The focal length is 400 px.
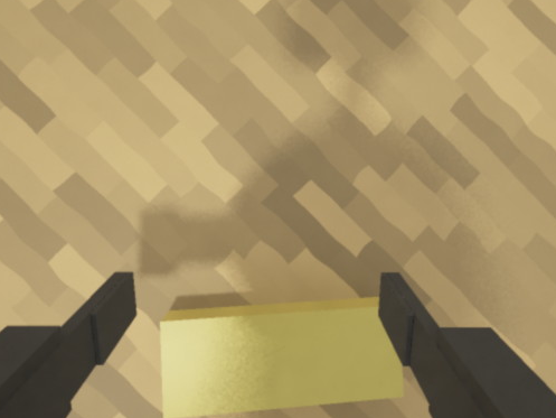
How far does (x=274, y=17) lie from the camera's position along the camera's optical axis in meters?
0.22

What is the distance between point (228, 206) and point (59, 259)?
0.294 feet

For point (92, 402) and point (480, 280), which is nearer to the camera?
point (92, 402)

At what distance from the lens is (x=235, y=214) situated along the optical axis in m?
0.21

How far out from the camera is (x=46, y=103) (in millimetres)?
207

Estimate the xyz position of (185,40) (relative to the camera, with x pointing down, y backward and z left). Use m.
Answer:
(-0.090, -0.216, 0.050)

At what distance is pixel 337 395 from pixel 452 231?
10.9 centimetres

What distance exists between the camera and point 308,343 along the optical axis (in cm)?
19.1

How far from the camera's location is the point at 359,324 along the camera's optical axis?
19.4 centimetres

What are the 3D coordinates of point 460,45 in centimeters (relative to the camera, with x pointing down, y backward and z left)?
(-9.4, -23.3, -10.5)

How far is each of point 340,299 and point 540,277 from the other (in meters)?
0.12

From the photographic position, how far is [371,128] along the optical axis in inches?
8.86

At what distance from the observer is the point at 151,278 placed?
209mm

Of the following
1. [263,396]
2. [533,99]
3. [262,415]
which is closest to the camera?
[263,396]

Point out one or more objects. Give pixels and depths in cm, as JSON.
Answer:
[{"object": "block", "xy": [275, 356], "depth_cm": 18.9}]

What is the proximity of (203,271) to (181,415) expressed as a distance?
0.221 feet

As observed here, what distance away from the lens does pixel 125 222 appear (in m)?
0.21
